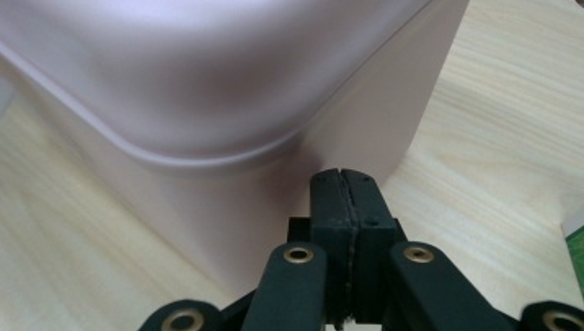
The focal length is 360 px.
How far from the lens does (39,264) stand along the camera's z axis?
18.8 centimetres

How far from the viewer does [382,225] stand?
76 millimetres

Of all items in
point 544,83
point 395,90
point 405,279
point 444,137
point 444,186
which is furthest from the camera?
point 544,83

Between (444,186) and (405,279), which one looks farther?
(444,186)

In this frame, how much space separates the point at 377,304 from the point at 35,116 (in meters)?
0.271

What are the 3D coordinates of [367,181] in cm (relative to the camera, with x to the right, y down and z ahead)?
(2.2, 0.5, 10.0)

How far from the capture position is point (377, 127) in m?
0.143

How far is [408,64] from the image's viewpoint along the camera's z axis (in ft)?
0.403

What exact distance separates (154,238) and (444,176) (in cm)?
17.4

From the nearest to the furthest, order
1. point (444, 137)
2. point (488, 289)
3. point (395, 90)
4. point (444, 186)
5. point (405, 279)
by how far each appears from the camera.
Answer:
point (405, 279) → point (395, 90) → point (488, 289) → point (444, 186) → point (444, 137)

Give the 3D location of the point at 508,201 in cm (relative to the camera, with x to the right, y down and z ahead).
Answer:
(12.9, 2.1, 20.4)

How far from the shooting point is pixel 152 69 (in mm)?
65

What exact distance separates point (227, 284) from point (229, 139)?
0.358 ft

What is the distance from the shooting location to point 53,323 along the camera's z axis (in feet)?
0.560

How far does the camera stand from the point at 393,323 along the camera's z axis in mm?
73

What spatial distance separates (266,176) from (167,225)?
0.293 feet

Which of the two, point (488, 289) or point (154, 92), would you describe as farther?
point (488, 289)

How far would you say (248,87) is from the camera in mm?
69

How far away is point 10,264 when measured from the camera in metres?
0.189

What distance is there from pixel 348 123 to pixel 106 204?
0.169 meters

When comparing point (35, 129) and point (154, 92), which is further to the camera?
point (35, 129)

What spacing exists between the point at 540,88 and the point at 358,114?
0.237m

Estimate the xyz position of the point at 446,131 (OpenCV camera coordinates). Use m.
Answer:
(0.106, -0.023, 0.238)
